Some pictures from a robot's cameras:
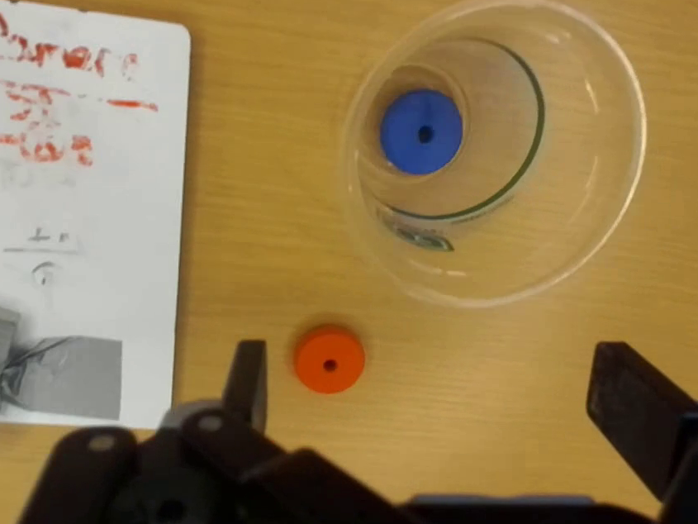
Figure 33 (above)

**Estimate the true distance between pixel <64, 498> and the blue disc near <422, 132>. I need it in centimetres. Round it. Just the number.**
22

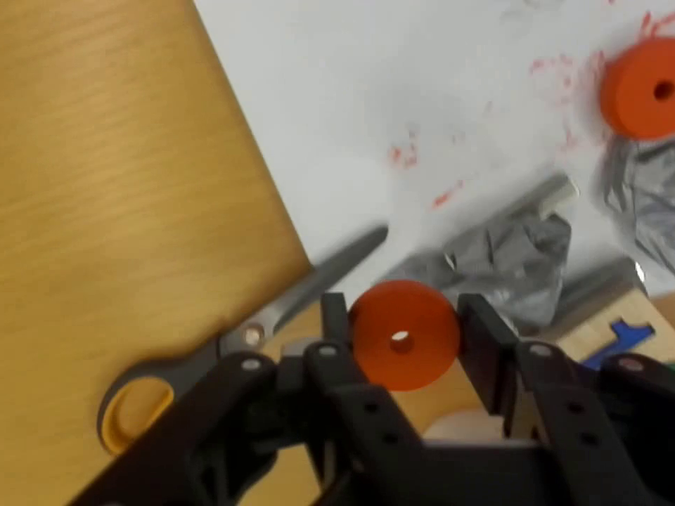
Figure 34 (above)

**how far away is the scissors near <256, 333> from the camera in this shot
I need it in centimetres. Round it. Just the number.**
25

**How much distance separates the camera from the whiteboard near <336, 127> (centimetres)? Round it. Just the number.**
21

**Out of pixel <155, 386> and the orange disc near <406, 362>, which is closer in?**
orange disc near <406, 362>

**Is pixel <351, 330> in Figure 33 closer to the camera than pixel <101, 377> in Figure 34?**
no

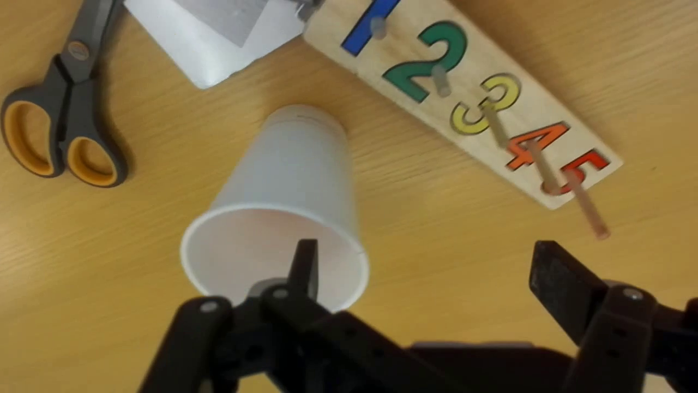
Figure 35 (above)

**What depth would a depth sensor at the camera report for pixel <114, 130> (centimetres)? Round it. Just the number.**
27

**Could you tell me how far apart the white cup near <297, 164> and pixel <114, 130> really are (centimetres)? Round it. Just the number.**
16

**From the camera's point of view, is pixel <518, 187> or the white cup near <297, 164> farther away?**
pixel <518, 187>

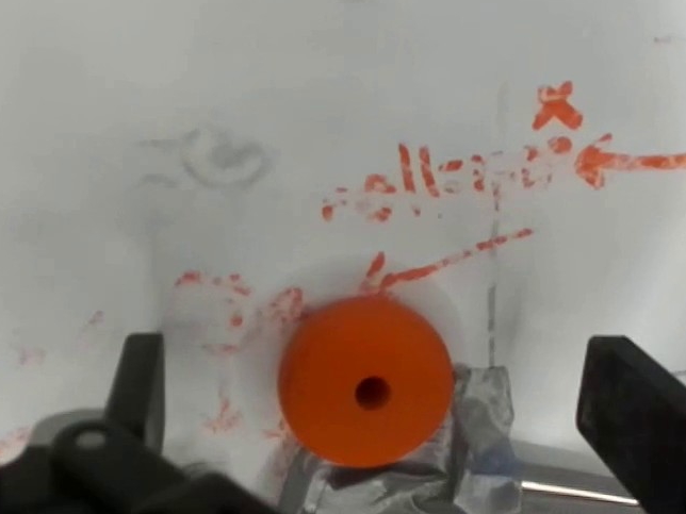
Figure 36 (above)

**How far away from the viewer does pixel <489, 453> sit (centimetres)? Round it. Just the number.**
19

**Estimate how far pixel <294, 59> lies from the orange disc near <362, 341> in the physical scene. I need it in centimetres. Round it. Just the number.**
6

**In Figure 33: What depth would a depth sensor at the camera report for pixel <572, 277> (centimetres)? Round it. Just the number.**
32

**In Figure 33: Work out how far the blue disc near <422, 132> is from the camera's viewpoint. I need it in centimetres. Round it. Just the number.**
28

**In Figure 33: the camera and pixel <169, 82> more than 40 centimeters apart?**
no

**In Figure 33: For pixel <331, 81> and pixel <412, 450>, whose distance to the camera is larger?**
pixel <412, 450>

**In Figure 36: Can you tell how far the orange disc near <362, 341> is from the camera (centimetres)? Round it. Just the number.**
17

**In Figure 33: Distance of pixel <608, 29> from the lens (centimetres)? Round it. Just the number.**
28

